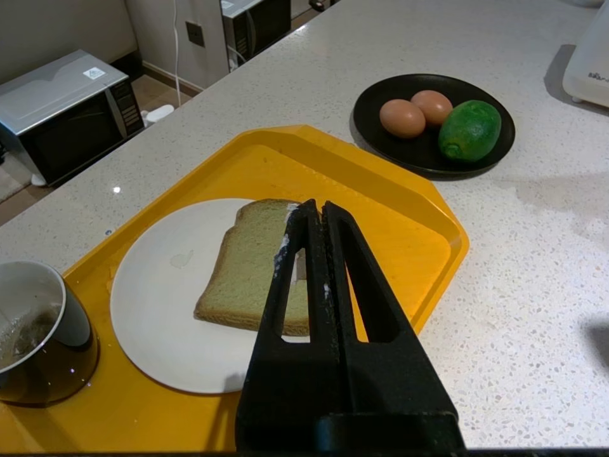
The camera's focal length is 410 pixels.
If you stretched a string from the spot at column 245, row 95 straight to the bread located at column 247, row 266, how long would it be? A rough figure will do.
about 13 inches
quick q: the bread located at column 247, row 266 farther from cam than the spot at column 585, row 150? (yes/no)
no
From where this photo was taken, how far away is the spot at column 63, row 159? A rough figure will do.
about 62 inches
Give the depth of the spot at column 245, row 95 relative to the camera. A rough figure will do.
about 24 inches
